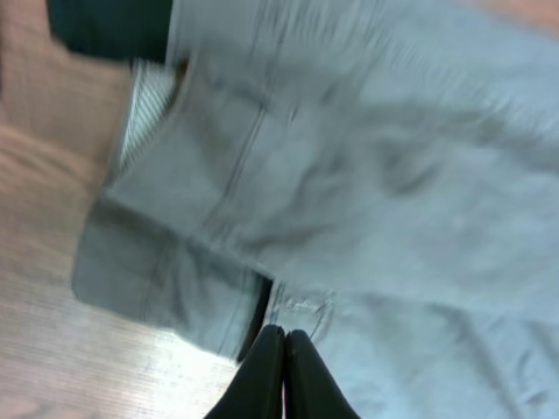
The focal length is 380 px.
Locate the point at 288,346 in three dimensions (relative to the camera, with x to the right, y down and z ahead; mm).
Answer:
(2, 30, 82)

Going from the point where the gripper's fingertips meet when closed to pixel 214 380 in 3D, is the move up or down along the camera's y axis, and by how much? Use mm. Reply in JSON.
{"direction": "down", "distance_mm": 81}

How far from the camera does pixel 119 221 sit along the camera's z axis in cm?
21.5

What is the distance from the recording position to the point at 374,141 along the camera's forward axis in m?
0.222

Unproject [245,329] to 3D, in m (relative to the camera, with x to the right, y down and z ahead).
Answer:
(-0.021, 0.075, 0.235)

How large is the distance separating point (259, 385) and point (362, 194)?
0.572ft

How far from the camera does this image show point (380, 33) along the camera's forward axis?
0.204 m

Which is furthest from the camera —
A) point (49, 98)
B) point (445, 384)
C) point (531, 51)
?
point (445, 384)

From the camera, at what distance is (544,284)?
0.841 ft

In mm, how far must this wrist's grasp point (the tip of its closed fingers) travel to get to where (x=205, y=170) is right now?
134

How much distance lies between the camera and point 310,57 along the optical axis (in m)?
0.204

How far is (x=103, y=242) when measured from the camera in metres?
0.215

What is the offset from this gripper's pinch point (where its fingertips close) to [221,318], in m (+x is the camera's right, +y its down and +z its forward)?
(-0.036, 0.032, 0.136)

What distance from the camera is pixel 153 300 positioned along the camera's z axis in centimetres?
22.6

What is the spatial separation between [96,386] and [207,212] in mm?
138

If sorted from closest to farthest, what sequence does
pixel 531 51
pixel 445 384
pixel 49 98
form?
pixel 49 98 < pixel 531 51 < pixel 445 384

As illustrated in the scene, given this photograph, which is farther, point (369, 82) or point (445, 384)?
point (445, 384)

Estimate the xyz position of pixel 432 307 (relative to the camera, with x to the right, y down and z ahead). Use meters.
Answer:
(0.104, 0.067, 0.254)

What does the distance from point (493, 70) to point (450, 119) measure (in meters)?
0.037

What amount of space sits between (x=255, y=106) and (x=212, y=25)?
0.149ft

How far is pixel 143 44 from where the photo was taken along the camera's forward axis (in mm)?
185

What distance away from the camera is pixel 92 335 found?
0.761 feet

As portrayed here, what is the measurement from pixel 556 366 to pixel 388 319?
0.470 feet

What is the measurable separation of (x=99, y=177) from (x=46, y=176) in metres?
0.027

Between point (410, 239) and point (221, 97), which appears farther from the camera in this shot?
point (410, 239)

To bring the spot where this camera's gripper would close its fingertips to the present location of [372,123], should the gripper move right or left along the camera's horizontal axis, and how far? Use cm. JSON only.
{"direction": "right", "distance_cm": 5.3}

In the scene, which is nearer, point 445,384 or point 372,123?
point 372,123
